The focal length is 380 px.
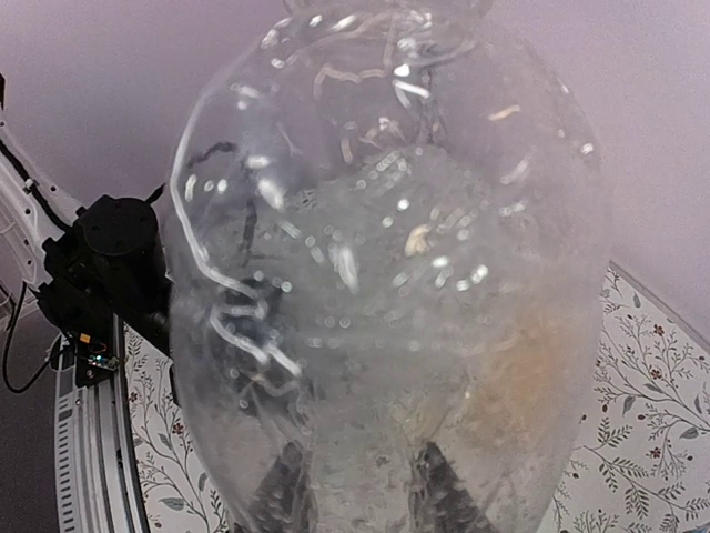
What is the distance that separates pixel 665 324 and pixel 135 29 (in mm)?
921

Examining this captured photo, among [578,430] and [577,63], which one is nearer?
[578,430]

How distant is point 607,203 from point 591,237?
7.7 centimetres

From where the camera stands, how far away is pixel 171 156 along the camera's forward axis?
62.5cm

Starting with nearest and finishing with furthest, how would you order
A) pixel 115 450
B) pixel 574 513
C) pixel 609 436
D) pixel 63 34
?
pixel 574 513 < pixel 609 436 < pixel 115 450 < pixel 63 34

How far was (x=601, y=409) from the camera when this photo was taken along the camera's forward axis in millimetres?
343

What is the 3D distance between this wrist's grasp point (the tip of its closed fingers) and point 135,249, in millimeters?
211

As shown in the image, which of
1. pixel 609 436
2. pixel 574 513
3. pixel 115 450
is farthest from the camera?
pixel 115 450

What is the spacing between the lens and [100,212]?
0.234 metres

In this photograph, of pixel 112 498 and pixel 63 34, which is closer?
pixel 112 498

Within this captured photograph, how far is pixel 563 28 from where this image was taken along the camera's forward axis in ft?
1.377

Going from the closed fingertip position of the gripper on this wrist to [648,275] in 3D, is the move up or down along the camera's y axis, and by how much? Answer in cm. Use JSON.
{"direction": "up", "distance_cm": 3.5}

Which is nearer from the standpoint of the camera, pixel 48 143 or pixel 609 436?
pixel 609 436

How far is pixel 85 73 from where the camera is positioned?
0.460 m

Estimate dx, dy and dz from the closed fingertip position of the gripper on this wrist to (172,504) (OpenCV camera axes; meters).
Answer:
(-0.200, 0.206, 0.225)

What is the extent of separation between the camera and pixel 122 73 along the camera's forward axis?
1.623 ft

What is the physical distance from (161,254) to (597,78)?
567 millimetres

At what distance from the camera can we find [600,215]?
48.0cm

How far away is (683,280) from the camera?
0.397 m

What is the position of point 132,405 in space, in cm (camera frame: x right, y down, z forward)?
(-29.3, 18.4, 41.2)

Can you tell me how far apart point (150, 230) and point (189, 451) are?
27.2 cm

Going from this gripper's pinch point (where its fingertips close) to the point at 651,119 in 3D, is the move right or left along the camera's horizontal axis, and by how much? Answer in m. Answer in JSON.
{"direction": "right", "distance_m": 0.383}

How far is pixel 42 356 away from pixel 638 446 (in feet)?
2.831

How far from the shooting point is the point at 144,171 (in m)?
0.613

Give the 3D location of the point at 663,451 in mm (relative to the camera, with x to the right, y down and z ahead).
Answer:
(340, 206, 286)

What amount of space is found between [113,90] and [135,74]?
0.047 meters

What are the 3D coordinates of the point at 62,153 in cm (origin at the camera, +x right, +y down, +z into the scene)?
(-52.2, -19.7, 51.2)
